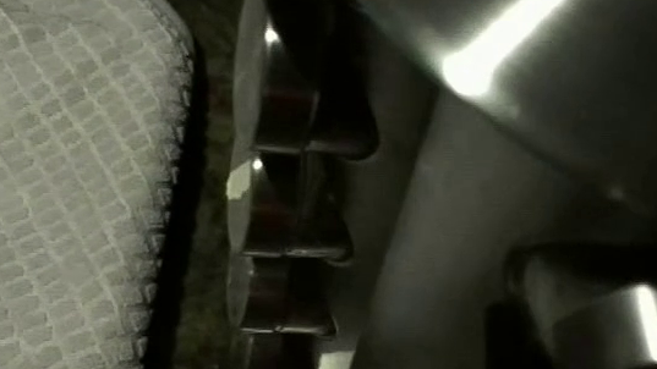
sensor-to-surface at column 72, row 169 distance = 48 centimeters
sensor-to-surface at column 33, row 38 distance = 54 centimeters
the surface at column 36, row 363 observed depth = 41 centimeters
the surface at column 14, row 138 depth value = 50 centimeters
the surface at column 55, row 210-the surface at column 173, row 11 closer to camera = the surface at column 55, row 210
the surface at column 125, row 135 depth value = 49 centimeters
